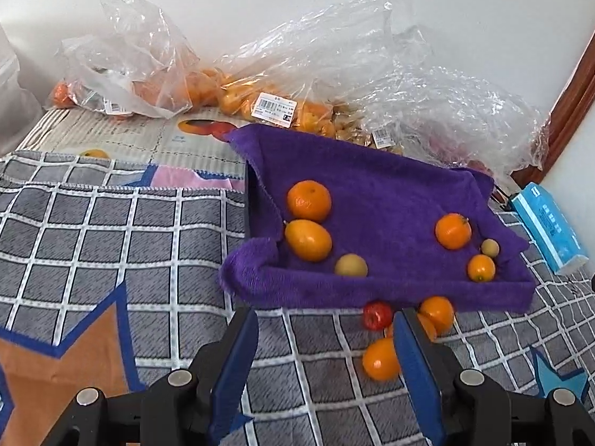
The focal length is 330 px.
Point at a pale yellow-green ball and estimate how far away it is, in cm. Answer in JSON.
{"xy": [351, 267], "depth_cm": 25.9}
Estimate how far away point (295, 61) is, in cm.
39.3
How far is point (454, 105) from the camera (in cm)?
40.7
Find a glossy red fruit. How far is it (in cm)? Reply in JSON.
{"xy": [378, 314], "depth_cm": 24.4}
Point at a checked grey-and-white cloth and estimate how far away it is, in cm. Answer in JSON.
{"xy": [119, 246], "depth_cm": 21.9}
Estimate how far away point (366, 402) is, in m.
0.206
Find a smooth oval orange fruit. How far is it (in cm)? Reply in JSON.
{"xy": [308, 239], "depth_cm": 26.0}
